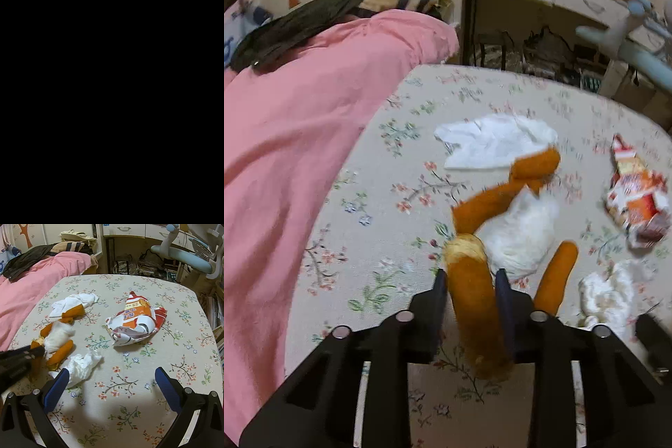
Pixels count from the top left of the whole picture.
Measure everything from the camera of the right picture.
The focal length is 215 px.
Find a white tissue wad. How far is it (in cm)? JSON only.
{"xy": [522, 232], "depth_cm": 13.6}
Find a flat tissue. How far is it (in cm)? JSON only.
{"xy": [494, 142], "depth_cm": 18.1}
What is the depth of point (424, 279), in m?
0.130
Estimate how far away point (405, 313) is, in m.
0.077
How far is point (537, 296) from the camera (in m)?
0.123
